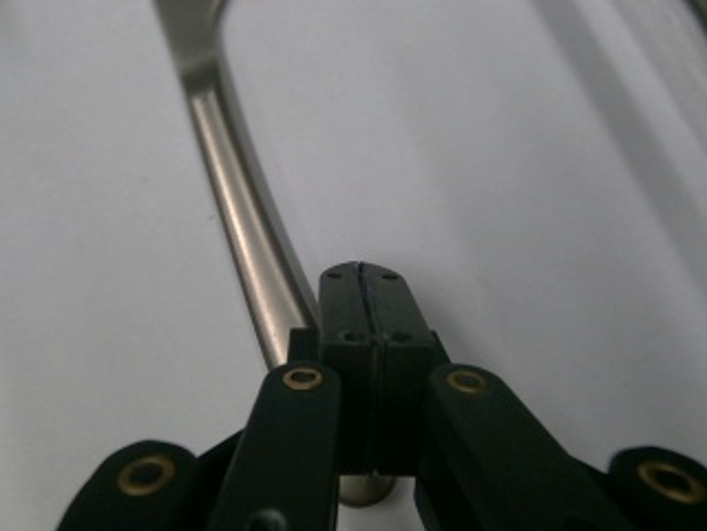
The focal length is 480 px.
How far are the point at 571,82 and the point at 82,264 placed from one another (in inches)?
5.11

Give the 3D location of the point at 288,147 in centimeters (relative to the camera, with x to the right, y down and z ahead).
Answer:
(-1.7, -3.0, 12.1)

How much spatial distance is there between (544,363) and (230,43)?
0.113 metres

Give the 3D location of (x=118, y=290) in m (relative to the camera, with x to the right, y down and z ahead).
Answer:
(-0.059, 0.006, 0.115)

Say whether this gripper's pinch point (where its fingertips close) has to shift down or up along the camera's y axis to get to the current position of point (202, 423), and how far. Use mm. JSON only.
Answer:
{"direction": "down", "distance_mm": 30}

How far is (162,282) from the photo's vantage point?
11.5 cm

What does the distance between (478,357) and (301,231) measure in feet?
0.163

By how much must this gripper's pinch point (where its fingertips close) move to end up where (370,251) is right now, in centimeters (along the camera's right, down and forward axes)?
(0.5, -1.0, 0.2)

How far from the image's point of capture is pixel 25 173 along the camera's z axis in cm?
12.3

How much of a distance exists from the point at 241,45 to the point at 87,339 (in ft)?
0.286

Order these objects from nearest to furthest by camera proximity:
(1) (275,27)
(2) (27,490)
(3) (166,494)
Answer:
(3) (166,494), (2) (27,490), (1) (275,27)

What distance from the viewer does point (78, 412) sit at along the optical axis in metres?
0.109

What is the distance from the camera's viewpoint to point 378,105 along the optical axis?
0.403ft

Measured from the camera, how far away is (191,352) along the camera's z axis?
0.365 ft

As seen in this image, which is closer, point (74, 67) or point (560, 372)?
point (560, 372)

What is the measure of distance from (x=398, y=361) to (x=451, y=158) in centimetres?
6.3

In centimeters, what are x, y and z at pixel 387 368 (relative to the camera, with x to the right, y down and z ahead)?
(0.5, 1.6, 7.4)

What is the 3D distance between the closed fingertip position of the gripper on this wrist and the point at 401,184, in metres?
0.030

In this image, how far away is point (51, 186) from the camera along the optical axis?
0.122 meters

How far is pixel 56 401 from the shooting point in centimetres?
11.0

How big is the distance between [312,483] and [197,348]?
0.070 meters

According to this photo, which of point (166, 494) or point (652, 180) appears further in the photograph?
point (652, 180)

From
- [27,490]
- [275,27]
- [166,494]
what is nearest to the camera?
[166,494]

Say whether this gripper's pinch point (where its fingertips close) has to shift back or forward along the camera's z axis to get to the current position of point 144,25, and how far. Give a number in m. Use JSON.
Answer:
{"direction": "forward", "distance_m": 0.018}

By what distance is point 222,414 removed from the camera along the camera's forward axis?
0.355 ft

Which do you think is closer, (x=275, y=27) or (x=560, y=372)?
(x=560, y=372)

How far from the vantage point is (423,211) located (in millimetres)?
116
